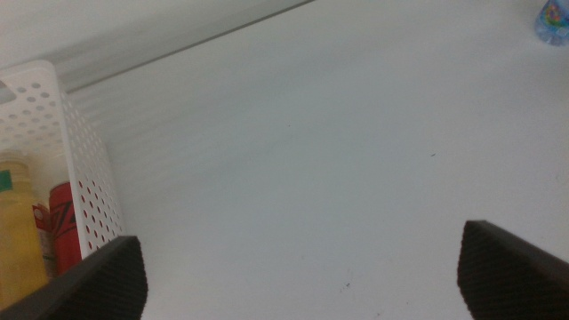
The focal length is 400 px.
Would you say the red soda can at (64, 227) is left or right of the gripper? Format: JSON

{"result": "left"}

How far ahead of the fingertips is the yellow juice bottle at (18, 240), measured along the gripper's pointing direction in mm? Format: JSON

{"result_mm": 252}

How far to the left or right of where the gripper is pointing is the yellow juice bottle at (18, 240) in mm? Format: JSON Count right as positive.

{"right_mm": -272}

